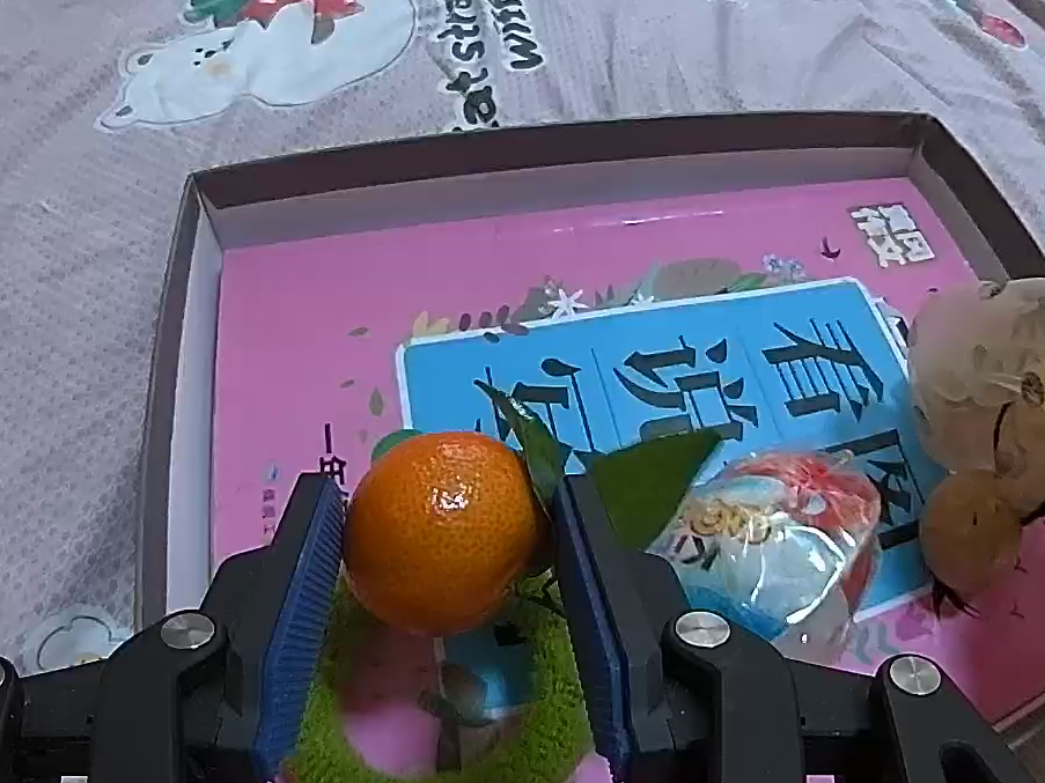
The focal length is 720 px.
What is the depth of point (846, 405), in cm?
20.1
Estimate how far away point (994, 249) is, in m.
0.22
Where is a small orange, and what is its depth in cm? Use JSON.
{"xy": [448, 521], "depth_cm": 11.0}
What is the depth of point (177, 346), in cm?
19.7
